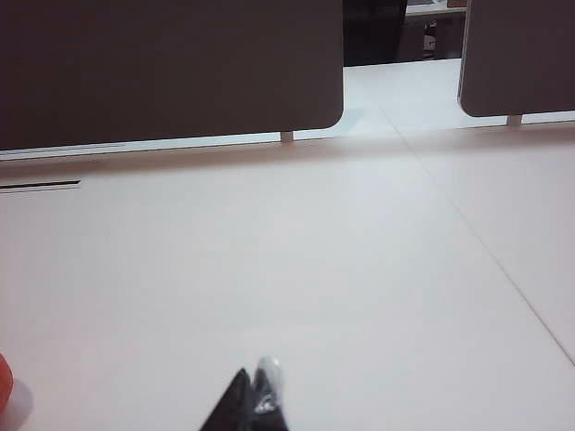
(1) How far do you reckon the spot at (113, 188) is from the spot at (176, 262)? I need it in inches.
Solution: 10
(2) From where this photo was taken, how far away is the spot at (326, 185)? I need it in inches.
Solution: 23
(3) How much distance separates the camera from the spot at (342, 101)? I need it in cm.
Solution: 72
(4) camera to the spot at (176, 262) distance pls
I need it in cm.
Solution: 44
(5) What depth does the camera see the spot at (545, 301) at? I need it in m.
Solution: 0.35
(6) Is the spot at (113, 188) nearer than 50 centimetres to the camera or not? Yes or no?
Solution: No.
